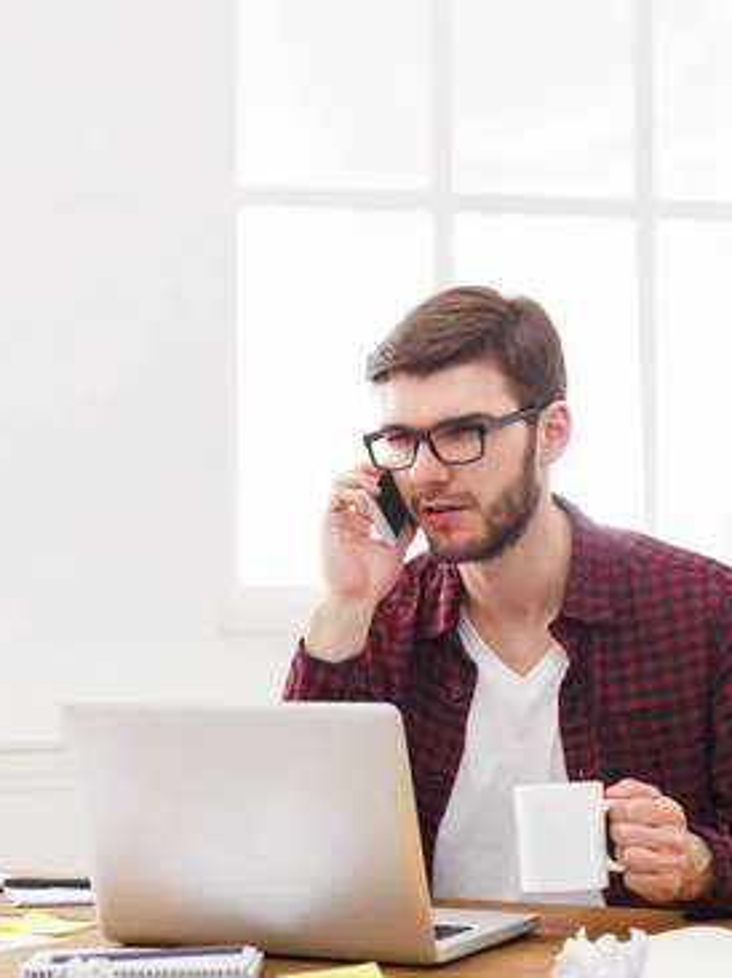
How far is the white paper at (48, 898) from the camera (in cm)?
209.0
